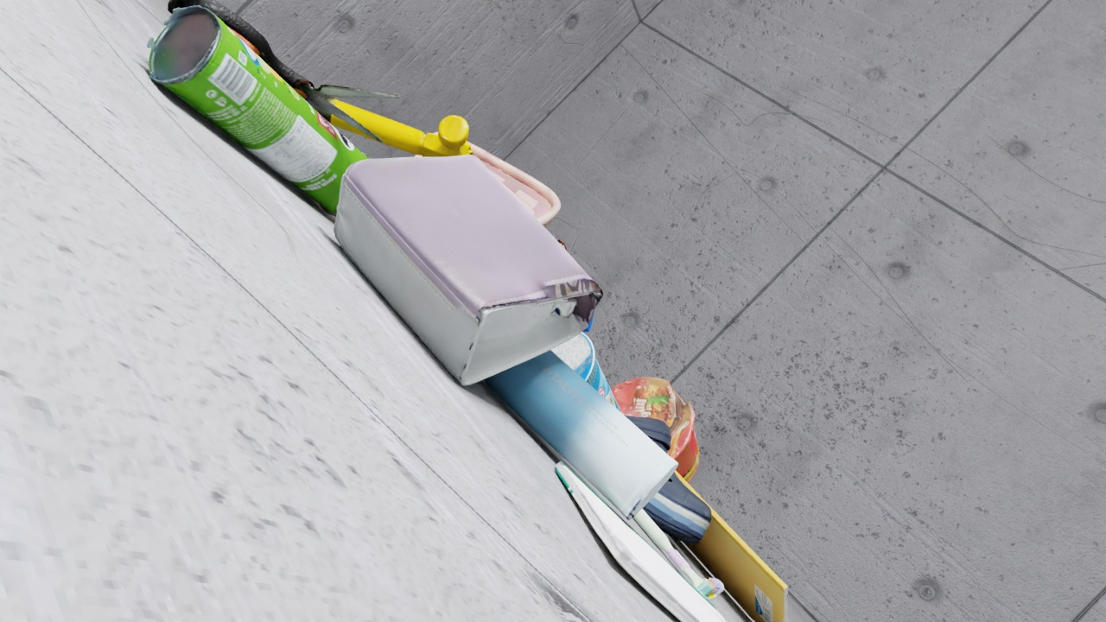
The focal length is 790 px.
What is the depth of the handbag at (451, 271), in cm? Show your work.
Edges: (368, 159), (545, 353)
Physical size across the line of sight ≈ 22.0 cm
Apparent size = √((545 - 368)² + (353 - 159)²) = 263 px
Depth = focal length × physical size / apparent size = 790 × 22.0 / 263 = 66.1 cm
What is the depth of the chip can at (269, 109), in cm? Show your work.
Edges: (161, 29), (347, 168)
Physical size across the line of sight ≈ 20.4 cm
Apparent size = √((347 - 161)² + (168 - 29)²) = 232 px
Depth = focal length × physical size / apparent size = 790 × 20.4 / 232 = 69.5 cm
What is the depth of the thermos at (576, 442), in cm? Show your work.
Edges: (513, 367), (655, 495)
Physical size across the line of sight ≈ 16.7 cm
Apparent size = √((655 - 513)² + (495 - 367)²) = 191 px
Depth = focal length × physical size / apparent size = 790 × 16.7 / 191 = 69.1 cm
